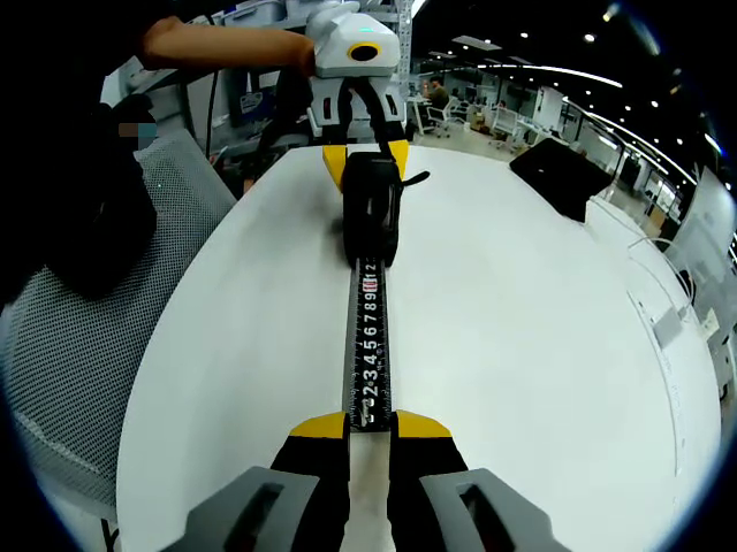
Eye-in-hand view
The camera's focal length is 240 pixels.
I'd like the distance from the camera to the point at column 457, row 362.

Around 15.4 centimeters

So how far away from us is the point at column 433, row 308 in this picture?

Around 18.4 centimeters

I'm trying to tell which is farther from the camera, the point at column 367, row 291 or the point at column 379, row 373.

The point at column 367, row 291

